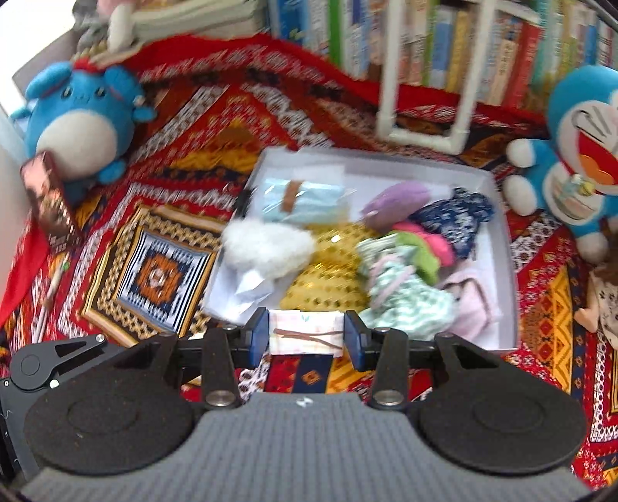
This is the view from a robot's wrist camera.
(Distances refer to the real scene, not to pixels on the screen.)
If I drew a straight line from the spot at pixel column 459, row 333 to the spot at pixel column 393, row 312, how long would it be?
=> Approx. 8.2 cm
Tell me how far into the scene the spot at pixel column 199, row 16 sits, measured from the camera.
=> Approx. 25.5 cm
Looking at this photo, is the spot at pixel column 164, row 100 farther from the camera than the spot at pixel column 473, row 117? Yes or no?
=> Yes
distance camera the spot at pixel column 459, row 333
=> Approx. 21.5 cm
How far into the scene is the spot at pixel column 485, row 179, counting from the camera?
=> Approx. 31.1 cm
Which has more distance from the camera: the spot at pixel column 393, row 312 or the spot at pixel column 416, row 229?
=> The spot at pixel column 416, row 229
